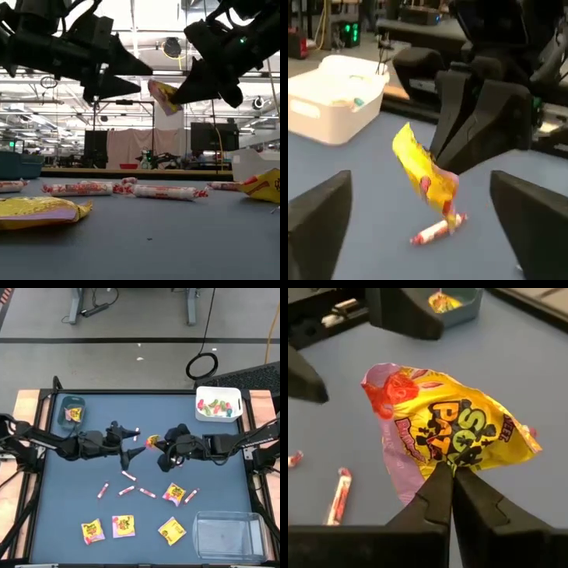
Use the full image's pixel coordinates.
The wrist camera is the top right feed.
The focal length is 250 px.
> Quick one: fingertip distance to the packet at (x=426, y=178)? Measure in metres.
0.031m
